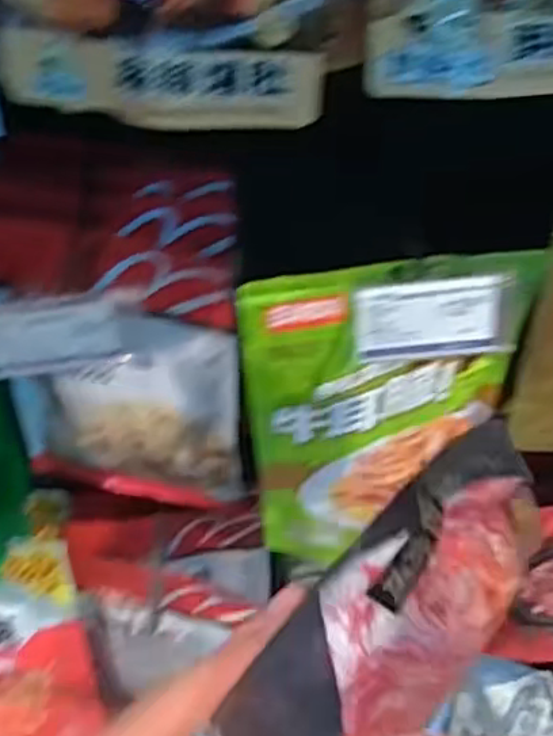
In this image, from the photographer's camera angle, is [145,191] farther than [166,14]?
Yes

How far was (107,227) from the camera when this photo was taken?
527 mm

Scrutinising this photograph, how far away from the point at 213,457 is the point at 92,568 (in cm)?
21.8

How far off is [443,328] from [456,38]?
13.4 centimetres

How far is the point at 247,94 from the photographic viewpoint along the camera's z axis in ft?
1.191

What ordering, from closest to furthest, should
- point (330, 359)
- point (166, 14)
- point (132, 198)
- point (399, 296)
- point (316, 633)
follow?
point (316, 633), point (166, 14), point (399, 296), point (330, 359), point (132, 198)

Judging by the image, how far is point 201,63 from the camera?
353 mm

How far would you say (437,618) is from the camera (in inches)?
9.74

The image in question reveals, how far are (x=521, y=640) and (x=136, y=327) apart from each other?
1.798 ft

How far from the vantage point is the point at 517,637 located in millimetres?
845

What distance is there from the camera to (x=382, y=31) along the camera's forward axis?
0.358 metres

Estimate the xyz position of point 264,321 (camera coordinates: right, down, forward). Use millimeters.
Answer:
(-7, -27, 471)

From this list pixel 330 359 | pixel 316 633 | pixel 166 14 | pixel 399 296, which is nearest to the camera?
pixel 316 633

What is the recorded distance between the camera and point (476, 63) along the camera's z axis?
36.1 centimetres

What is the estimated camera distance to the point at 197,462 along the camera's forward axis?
60.0 centimetres

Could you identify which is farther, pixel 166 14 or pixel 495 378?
pixel 495 378

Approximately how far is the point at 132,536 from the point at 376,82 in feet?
1.713

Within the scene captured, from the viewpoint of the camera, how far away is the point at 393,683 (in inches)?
9.52

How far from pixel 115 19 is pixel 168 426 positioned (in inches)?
11.76

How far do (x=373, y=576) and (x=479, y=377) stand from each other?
35.1 centimetres

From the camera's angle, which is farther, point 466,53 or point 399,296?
point 399,296

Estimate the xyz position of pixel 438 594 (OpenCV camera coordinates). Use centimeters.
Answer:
(4.6, 6.4, 24.5)

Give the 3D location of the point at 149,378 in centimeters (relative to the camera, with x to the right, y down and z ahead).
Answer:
(-8.6, 0.7, 54.8)
